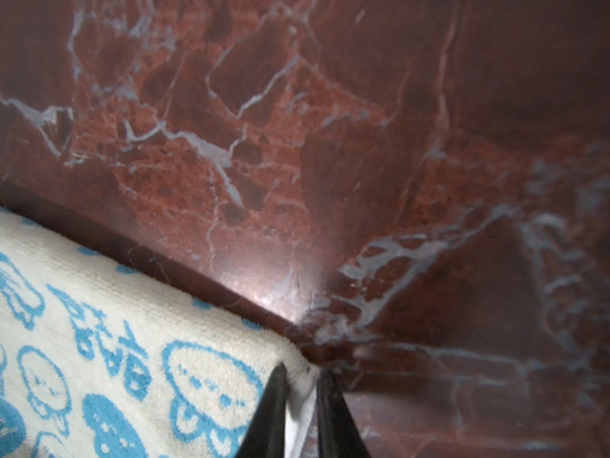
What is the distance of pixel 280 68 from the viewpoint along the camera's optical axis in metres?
0.070

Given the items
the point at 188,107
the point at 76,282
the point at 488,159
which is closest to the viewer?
the point at 488,159

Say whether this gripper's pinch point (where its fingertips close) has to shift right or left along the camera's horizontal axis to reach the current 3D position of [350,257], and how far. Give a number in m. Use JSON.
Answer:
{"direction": "right", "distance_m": 0.017}

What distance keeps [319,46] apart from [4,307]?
0.212 m

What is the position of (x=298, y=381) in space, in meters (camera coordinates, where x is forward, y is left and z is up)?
(0.091, 0.003, -0.051)

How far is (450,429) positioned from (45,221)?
19.1cm

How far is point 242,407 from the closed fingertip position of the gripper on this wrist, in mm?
29

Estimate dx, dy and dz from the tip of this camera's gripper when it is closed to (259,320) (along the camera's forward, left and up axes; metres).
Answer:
(0.004, 0.014, 0.018)

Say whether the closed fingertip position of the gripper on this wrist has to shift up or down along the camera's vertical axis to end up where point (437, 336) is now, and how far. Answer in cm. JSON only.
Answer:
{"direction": "up", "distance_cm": 2.1}

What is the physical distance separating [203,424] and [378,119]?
0.137 metres

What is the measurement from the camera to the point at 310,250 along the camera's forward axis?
83 mm

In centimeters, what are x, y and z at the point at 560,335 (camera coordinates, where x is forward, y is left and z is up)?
(6.8, -6.5, -2.6)

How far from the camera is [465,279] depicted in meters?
0.071

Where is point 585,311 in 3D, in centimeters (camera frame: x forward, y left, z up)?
(6.4, -6.8, -1.9)

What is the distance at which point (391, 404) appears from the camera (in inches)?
3.54

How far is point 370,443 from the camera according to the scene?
3.86 inches

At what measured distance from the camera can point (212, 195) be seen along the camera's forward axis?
89mm

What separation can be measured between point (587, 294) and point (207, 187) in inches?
4.25

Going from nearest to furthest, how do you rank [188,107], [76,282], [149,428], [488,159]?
1. [488,159]
2. [188,107]
3. [76,282]
4. [149,428]

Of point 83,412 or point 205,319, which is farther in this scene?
point 83,412

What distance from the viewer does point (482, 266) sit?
6.9 cm

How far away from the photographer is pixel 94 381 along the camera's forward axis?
0.446ft

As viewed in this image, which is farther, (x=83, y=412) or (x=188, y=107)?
(x=83, y=412)

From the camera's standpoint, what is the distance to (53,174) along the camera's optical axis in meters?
0.112

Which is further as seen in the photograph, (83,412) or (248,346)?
(83,412)

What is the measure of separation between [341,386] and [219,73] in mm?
106

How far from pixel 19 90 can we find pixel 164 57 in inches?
3.08
